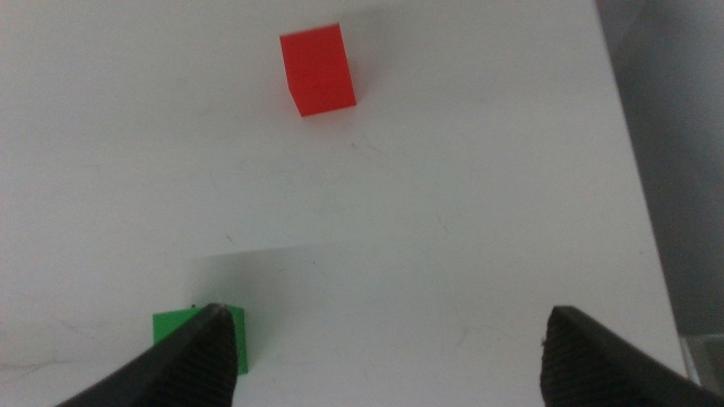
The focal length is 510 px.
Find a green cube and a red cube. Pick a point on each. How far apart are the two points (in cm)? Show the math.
Green cube: at (166, 320), depth ≈ 36.6 cm
Red cube: at (312, 49), depth ≈ 40.2 cm
Difference across the image ≈ 22.8 cm
Depth difference = 40.2 - 36.6 = 3.6 cm
Total distance = √(difference across the image² + depth difference²) = √(22.8² + 3.6²) = 23.1 cm
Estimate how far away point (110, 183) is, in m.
0.447
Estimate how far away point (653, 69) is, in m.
0.630
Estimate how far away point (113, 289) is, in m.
0.423
